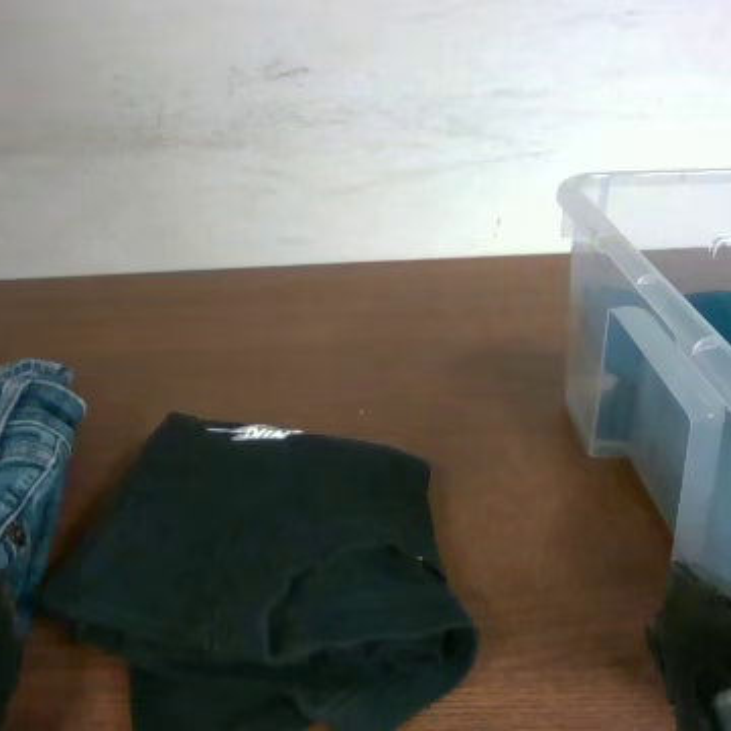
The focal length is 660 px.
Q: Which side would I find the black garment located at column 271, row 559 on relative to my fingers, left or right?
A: Left
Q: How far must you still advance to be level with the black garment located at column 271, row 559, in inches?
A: 5.7in
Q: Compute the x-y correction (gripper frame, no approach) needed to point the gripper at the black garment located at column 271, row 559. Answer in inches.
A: 1.2in left; 4.9in down
